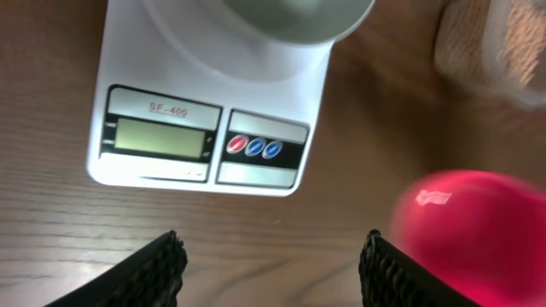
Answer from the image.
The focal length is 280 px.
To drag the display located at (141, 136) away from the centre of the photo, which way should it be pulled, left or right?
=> left
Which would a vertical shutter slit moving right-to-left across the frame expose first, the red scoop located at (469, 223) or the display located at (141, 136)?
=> the red scoop
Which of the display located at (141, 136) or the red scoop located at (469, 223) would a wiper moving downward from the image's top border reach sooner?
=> the display
